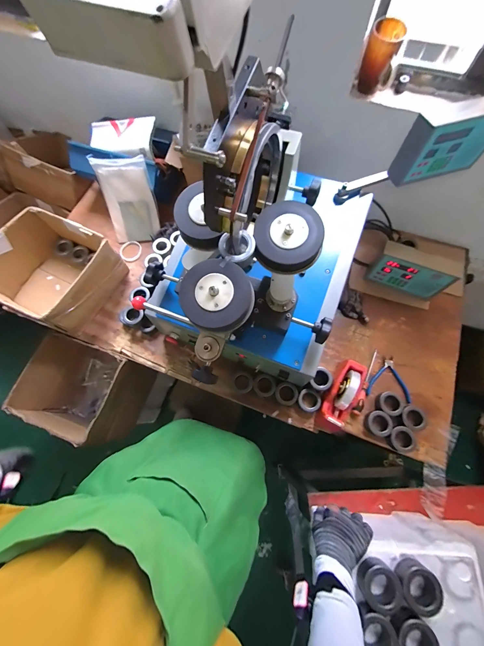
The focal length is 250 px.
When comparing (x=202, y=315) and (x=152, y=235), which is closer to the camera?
(x=202, y=315)

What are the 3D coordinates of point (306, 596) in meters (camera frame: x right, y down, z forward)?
(0.107, 0.450, 0.418)

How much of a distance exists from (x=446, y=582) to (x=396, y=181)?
0.880 metres

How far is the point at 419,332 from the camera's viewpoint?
2.759 ft

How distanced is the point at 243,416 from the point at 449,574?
0.989 metres

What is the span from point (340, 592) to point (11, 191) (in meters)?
1.653

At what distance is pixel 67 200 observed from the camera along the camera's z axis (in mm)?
1039

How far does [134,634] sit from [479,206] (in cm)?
117.5

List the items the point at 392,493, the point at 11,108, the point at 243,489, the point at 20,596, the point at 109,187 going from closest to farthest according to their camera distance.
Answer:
the point at 20,596, the point at 243,489, the point at 392,493, the point at 109,187, the point at 11,108

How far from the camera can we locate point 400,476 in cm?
105.5

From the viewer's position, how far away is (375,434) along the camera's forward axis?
72.3 centimetres

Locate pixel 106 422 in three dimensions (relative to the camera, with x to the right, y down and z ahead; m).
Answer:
(-0.452, 0.329, 0.845)

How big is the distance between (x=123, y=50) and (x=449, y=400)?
0.987m

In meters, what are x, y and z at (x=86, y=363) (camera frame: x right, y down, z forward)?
(-0.669, 0.176, 1.094)

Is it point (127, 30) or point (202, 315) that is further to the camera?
point (202, 315)

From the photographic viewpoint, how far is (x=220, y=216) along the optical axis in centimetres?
43.7

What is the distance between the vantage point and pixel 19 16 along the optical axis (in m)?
0.843

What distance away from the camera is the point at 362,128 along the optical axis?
29.42 inches

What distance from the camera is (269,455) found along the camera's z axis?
131.4 centimetres

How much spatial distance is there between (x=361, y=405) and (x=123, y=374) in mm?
757

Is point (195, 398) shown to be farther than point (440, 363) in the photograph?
Yes

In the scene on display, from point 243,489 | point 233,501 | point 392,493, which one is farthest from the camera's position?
point 392,493

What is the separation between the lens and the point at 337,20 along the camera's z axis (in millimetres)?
606
